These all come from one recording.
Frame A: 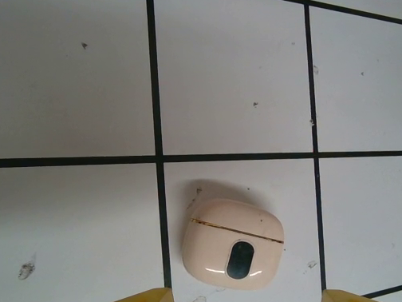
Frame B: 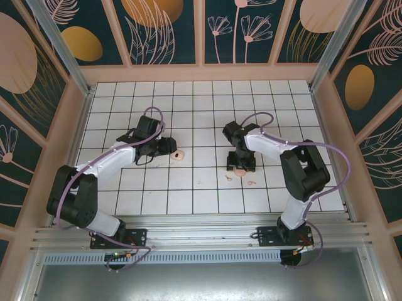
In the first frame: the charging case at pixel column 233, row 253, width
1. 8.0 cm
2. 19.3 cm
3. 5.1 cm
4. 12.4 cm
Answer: 3
